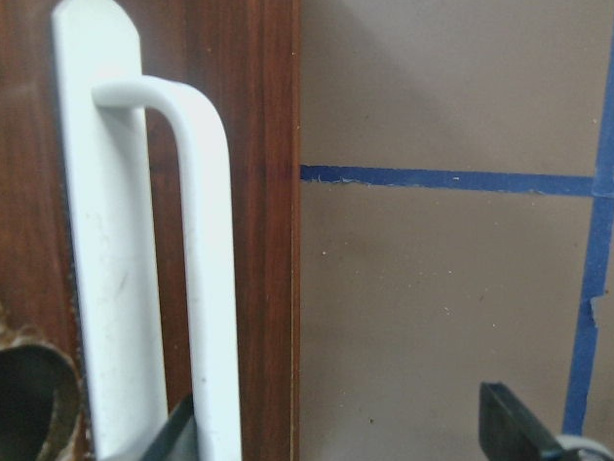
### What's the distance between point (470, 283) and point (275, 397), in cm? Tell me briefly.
Point (275, 397) lies at a distance from point (470, 283) of about 12.8 centimetres.

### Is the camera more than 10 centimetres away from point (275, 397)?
Yes

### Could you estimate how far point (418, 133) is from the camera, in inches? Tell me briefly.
The camera sees point (418, 133) at a depth of 9.7 inches.

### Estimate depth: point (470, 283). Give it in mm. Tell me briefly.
Point (470, 283) lies at roughly 247 millimetres from the camera.

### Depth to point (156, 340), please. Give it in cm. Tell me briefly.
The depth of point (156, 340) is 15.0 centimetres.

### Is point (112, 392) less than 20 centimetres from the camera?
Yes

